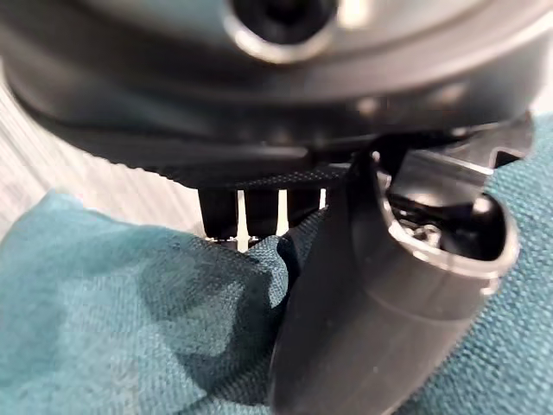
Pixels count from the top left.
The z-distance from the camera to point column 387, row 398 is 73 mm.
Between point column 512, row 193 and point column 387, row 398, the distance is 75 mm.
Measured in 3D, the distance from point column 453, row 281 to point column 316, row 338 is 40 mm.
